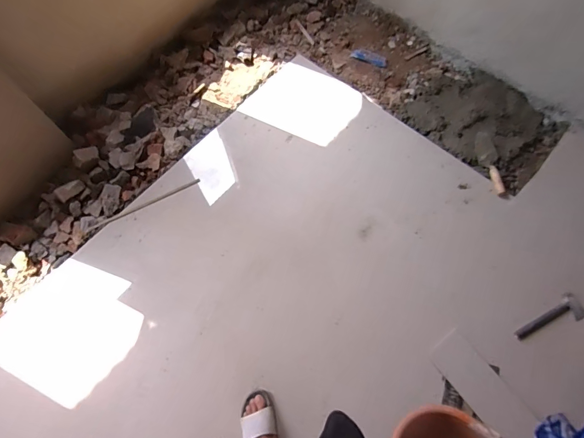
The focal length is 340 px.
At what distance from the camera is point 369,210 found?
1390mm

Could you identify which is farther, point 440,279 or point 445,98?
point 445,98

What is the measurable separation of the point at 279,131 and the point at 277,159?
14.0cm

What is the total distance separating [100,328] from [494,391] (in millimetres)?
1402

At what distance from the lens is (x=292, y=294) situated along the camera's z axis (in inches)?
50.55

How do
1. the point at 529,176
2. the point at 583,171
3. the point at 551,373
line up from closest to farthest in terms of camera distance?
the point at 551,373, the point at 529,176, the point at 583,171

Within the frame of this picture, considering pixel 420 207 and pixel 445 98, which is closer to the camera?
pixel 420 207

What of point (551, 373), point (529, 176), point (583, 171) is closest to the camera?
point (551, 373)

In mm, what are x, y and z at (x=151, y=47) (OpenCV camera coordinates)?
(-669, -821, 1646)

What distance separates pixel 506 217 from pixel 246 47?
142.5 cm

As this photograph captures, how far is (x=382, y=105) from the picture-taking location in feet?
5.342

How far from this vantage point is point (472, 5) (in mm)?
1594

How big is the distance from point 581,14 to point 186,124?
1.701 m

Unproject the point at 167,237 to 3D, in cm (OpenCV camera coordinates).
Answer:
(-49.7, 7.2, 136.9)

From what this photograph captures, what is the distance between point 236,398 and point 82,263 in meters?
0.790

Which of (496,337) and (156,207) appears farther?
(156,207)

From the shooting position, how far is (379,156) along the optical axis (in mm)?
1468

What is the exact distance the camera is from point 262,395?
114.9 centimetres

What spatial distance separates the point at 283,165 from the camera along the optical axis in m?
1.493

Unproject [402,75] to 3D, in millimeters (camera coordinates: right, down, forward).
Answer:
(537, -696, 1672)

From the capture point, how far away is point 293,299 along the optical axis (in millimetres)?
1277

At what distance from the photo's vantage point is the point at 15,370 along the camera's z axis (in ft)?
3.975

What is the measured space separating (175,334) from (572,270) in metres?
1.528
